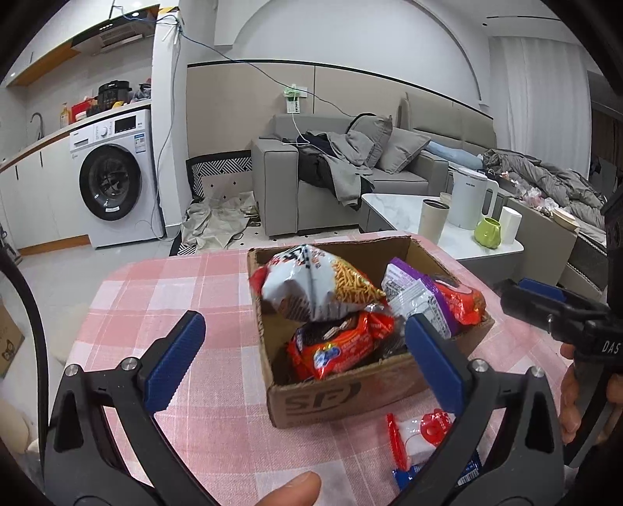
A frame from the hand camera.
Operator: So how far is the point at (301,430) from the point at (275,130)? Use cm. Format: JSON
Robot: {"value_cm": 212}
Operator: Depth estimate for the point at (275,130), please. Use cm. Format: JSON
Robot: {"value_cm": 193}
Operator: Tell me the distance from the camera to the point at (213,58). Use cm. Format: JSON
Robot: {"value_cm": 155}
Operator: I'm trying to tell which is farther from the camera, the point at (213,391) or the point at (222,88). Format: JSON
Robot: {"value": "point at (222,88)"}
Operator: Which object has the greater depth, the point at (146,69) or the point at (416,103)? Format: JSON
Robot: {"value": "point at (416,103)"}
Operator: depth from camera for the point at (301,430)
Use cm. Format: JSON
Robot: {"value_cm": 22}
